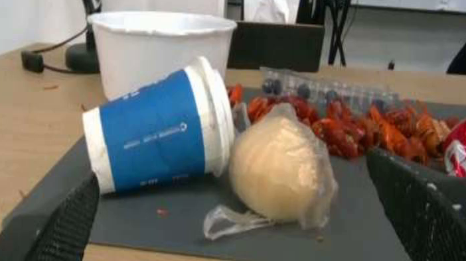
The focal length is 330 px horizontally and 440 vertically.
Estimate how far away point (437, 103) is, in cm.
56.5
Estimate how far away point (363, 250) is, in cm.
24.6
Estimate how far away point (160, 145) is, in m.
0.277
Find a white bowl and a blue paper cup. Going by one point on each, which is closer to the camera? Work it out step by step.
White bowl: at (143, 46), depth ≈ 41.1 cm
Blue paper cup: at (167, 132), depth ≈ 27.6 cm
Compare the depths: 27.6 < 41.1
Closer to the camera: blue paper cup
